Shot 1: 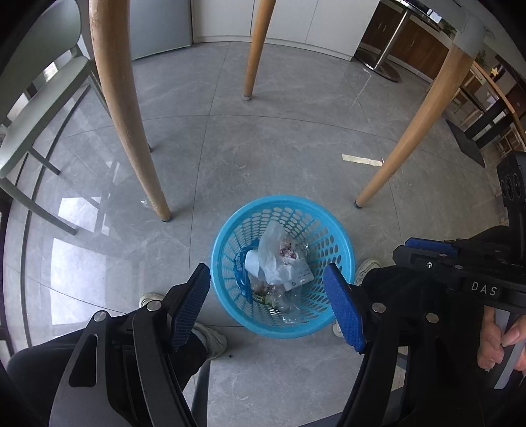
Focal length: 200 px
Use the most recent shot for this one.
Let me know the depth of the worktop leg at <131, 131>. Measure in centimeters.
Looks like 22.4 centimeters.
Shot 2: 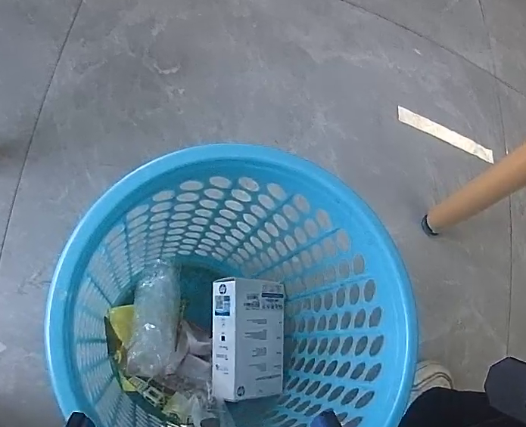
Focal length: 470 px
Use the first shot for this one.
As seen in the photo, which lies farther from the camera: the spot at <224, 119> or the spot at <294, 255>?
The spot at <224, 119>, I'd say.
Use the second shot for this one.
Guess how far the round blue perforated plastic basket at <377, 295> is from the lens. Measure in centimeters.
Close to 32.5 centimeters.
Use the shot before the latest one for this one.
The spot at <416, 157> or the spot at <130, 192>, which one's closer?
The spot at <130, 192> is closer.
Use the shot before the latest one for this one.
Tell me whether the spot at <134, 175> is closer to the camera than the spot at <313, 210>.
Nope.
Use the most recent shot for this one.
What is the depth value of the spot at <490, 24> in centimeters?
That's 86.4 centimeters.
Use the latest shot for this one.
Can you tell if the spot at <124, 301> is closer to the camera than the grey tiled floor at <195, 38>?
Yep.
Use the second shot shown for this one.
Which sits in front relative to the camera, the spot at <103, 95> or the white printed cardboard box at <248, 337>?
The white printed cardboard box at <248, 337>, it seems.
